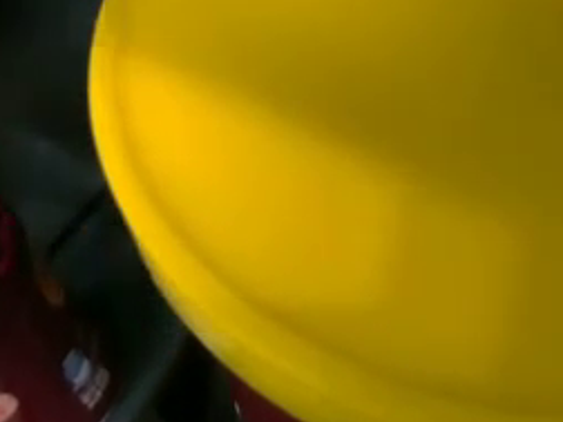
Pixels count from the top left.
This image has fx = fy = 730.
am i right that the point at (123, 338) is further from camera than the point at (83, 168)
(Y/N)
N
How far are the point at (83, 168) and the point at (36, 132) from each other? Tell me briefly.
Around 4 centimeters.
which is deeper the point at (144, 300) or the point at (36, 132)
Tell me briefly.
That's the point at (36, 132).
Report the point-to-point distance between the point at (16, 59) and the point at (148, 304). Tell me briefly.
approx 19 centimeters
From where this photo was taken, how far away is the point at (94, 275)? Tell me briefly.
35 centimeters, roughly.
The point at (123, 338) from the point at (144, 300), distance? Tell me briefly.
I get 2 centimeters.
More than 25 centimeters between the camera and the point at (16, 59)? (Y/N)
Y
